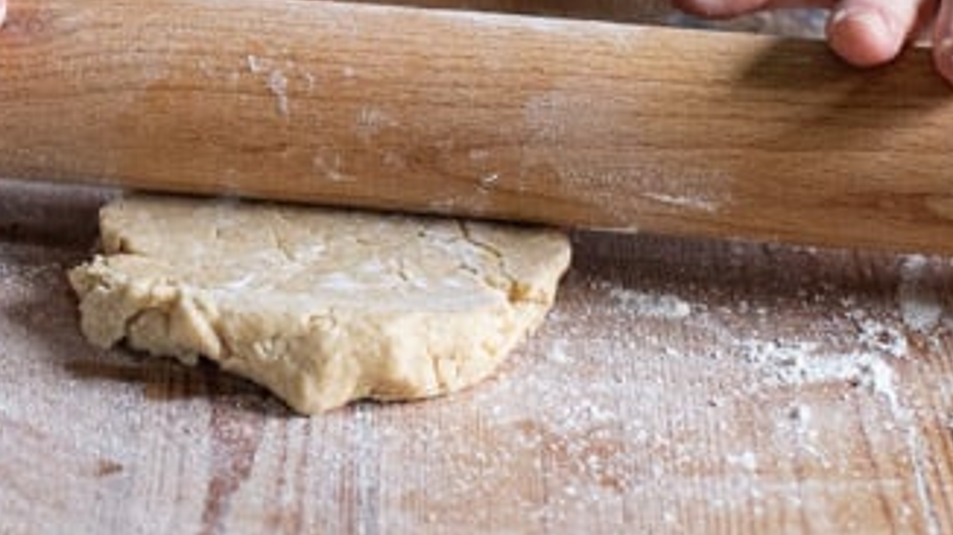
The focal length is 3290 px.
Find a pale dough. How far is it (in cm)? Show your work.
Location: (317, 293)
Opposite edges: (71, 282), (551, 305)
Size in the image = √((551 - 71)² + (305 - 282)²) = 481 px
Actual size ≈ 11.0 cm
Depth = focal length · actual size / size in the image = 3290 · 11.0 / 481 = 75.2 cm
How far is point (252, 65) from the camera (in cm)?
77.4
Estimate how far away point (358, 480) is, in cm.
71.2
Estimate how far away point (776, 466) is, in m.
0.715
